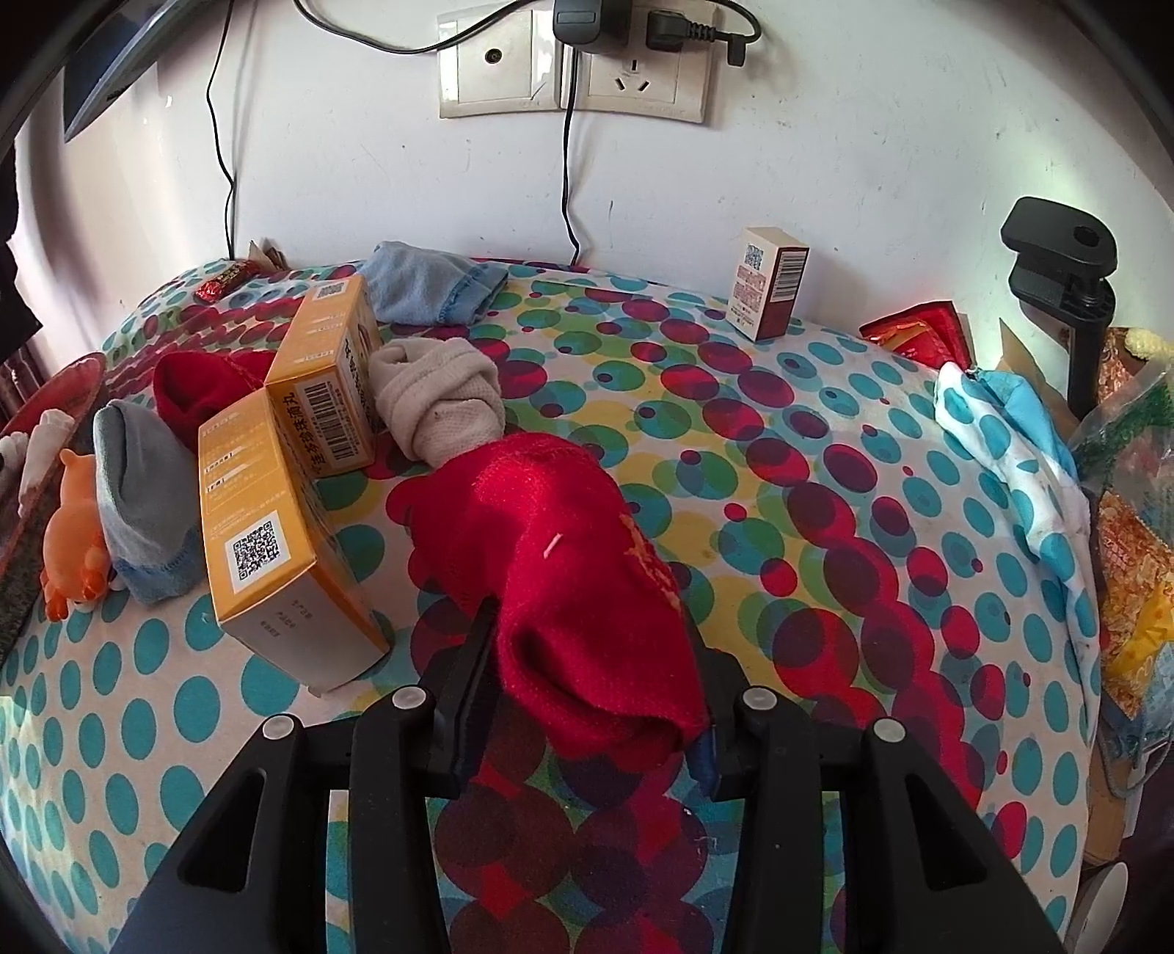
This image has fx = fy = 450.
the red sock at x=511, y=521 aperture needed	3 cm.
the dotted cloth at x=833, y=541 z distance from camera	15 cm.
the red sock at x=511, y=521 → the dotted cloth at x=833, y=541 length	12 cm.
